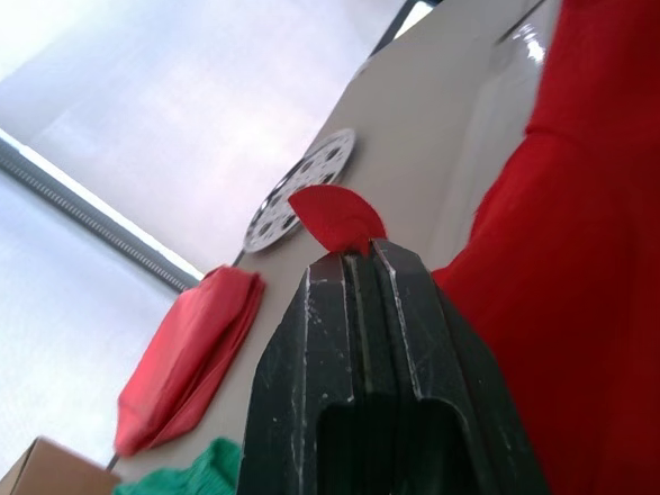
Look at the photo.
(1) Work out how far point <363, 478> is from the camera's viewpoint. Use m. Tell me briefly.
Solution: The distance between the lens and point <363, 478> is 0.063 m.
(2) quick q: point <233, 71> under 2.2 m from the cam? (Y/N)
Solution: Y.
(3) camera to point <88, 133> distance pls
Use m. Tell me briefly.
Solution: The scene depth at point <88, 133> is 0.754 m.
(4) At what distance from the camera does point <89, 221> appear, in m? Tell me briefly.
Solution: The camera's distance to point <89, 221> comes out to 0.717 m.
(5) How far does the camera sit from point <125, 269>, in m? Tell me briefly.
Solution: Measured from the camera, point <125, 269> is 0.734 m away.
(6) Could you estimate how far point <89, 329> is from the camera, in m? Tell me briefly.
Solution: From the lens, point <89, 329> is about 0.679 m away.
